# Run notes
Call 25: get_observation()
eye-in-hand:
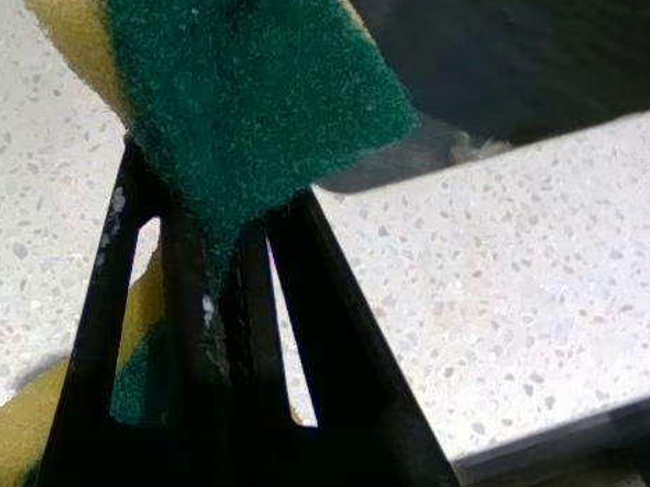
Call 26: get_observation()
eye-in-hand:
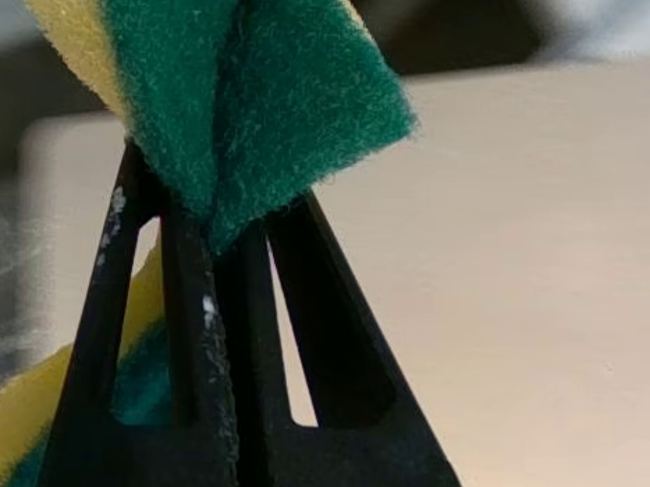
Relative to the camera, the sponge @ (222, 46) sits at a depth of 9.5 centimeters.
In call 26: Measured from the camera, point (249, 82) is 9.5 centimeters away.
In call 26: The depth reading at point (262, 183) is 9.6 centimeters.
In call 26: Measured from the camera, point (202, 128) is 9.4 centimeters away.
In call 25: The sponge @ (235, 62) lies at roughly 9.3 centimeters from the camera.
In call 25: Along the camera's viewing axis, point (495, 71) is 67.5 centimeters out.
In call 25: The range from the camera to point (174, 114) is 9.0 centimeters.
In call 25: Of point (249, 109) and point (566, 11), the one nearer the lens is point (249, 109).
